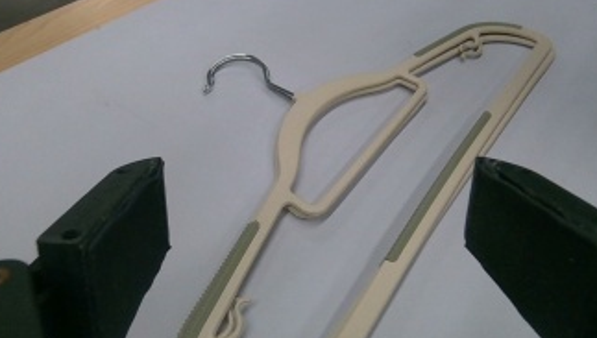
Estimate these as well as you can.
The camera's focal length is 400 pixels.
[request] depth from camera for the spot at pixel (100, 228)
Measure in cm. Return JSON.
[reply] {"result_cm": 6.7}
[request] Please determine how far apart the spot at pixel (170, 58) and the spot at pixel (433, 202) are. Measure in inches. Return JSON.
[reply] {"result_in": 9.4}
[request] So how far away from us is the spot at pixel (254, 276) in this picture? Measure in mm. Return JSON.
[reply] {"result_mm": 225}
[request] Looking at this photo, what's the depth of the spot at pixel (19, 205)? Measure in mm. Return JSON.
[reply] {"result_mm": 242}
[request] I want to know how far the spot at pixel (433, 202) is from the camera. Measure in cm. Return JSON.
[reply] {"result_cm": 25.9}
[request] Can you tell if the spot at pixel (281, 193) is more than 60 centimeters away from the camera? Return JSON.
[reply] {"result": false}
